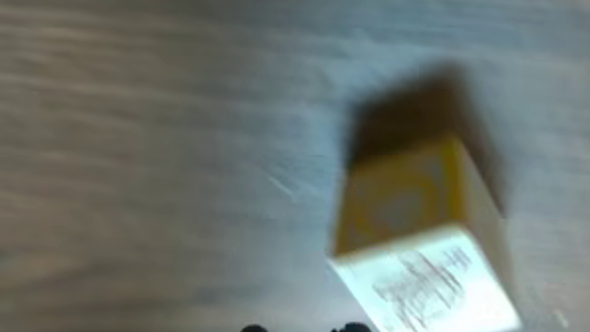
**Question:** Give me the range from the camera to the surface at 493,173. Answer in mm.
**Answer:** About 148 millimetres.

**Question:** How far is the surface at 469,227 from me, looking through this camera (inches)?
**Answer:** About 4.8 inches.

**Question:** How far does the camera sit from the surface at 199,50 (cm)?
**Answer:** About 13.9 centimetres.

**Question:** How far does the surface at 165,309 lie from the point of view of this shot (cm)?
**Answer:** About 20.1 centimetres.

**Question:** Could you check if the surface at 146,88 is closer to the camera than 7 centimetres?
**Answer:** Nope.

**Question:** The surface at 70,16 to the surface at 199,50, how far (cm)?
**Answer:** About 2.9 centimetres.

